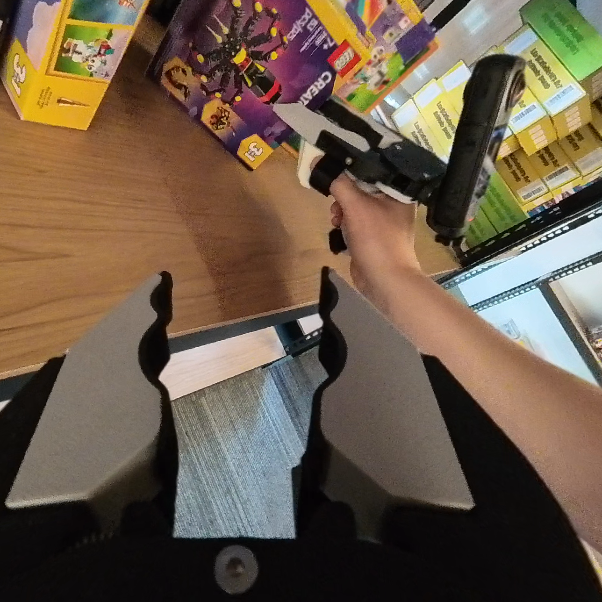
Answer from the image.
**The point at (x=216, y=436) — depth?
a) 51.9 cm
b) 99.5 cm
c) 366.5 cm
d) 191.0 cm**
b)

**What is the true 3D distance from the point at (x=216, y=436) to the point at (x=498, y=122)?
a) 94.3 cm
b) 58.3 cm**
a)

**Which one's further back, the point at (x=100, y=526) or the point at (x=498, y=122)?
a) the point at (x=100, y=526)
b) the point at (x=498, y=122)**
b)

